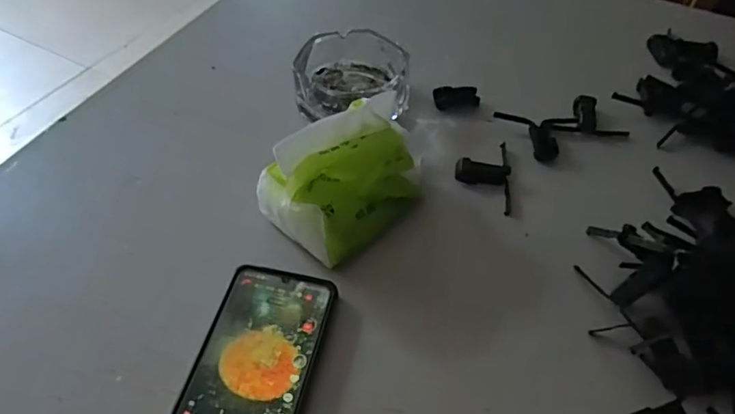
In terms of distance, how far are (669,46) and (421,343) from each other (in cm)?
49.1

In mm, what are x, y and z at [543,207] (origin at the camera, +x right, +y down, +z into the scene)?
(154, 0, 477)

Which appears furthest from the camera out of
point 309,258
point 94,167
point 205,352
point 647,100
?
point 647,100

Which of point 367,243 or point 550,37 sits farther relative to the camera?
point 550,37

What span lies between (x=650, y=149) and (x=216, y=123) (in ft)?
1.423

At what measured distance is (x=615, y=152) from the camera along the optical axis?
1.718 feet

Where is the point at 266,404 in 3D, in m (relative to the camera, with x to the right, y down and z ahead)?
(-0.065, 0.127, 0.351)

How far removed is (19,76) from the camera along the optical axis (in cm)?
145.7

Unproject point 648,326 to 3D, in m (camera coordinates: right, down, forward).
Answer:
(0.202, 0.086, 0.391)

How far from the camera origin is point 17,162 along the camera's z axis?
19.39 inches

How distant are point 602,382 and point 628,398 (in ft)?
0.058

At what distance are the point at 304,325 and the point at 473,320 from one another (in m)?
0.127

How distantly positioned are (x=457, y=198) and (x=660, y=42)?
365 mm

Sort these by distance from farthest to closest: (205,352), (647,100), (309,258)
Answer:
1. (647,100)
2. (309,258)
3. (205,352)

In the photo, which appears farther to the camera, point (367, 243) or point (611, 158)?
point (611, 158)

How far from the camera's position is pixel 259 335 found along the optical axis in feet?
1.251

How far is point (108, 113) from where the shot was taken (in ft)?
1.755

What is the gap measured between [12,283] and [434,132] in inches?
15.24

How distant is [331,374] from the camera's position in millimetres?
377

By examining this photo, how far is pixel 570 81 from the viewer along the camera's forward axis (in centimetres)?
58.5

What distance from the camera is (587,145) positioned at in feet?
1.747

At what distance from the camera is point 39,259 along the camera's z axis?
433 mm

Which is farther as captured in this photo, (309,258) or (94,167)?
(94,167)
